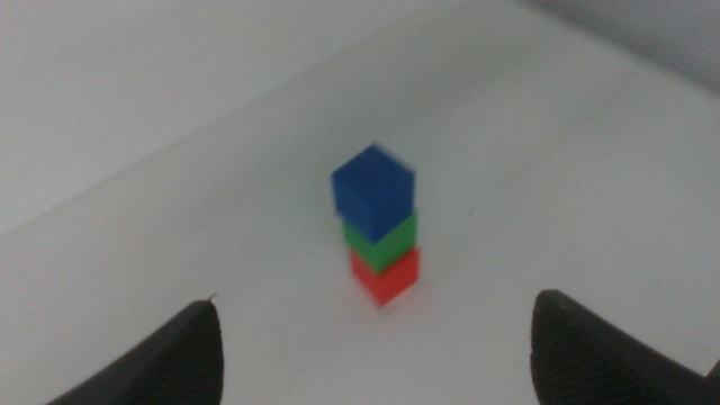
the red cube @ (x=386, y=285) left-right relation to gripper ... right
claw tip to the green cube @ (x=380, y=253) distance ... 0.330 m
remaining stroke from the gripper tips to the blue cube @ (x=374, y=181) ... 0.282 m
forward distance from the fingertips along the gripper's axis to the red cube @ (x=386, y=285) ... 0.319 m
